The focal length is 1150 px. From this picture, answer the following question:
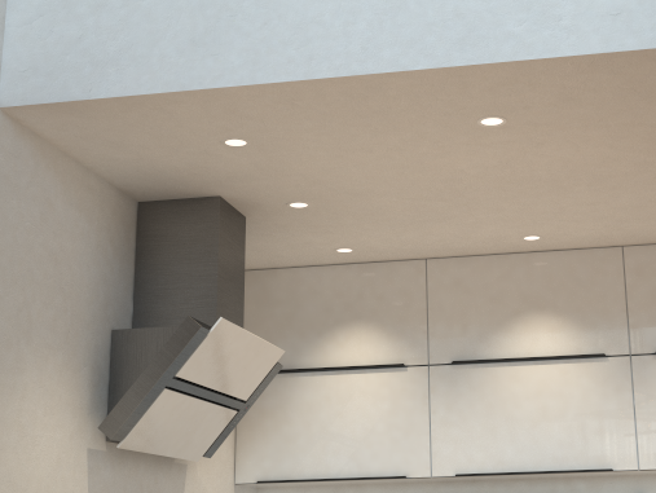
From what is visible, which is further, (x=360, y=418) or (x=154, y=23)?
(x=360, y=418)

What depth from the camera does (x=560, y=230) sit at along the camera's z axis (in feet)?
15.2

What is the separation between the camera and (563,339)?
482cm

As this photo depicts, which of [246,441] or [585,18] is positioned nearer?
[585,18]

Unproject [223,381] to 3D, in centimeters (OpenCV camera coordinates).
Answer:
(-37, 48, 415)

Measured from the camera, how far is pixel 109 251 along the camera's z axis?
398cm

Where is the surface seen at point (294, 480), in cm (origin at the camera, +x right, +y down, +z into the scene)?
(-14, 100, 496)

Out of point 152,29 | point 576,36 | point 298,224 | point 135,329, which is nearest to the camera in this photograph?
point 576,36

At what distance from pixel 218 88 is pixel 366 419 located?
219cm

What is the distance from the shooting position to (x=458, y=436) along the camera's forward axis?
4841 millimetres

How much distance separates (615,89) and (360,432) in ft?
7.49

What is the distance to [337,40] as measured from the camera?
10.2ft

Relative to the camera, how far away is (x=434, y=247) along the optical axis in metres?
4.88

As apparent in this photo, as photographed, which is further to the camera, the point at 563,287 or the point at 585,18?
the point at 563,287

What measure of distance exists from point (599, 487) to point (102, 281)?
238cm

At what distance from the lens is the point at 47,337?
3526mm

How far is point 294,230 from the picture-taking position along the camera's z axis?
4.61 m

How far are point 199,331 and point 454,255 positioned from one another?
1.62 m

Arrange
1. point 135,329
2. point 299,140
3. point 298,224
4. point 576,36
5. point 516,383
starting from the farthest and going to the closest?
point 516,383 → point 298,224 → point 135,329 → point 299,140 → point 576,36

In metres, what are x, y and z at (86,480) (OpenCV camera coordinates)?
(-0.76, 0.73, 3.71)

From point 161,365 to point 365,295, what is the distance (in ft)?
5.08

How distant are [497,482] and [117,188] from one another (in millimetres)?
2179

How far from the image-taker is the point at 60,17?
3350mm
